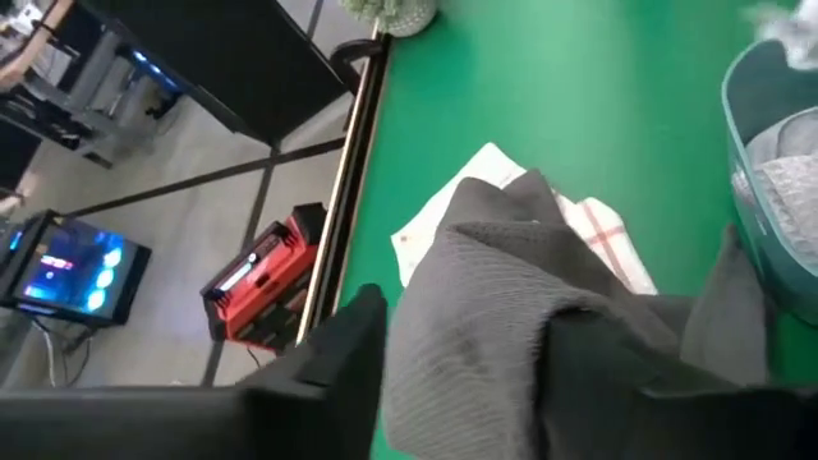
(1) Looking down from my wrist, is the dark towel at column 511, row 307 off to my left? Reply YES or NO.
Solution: NO
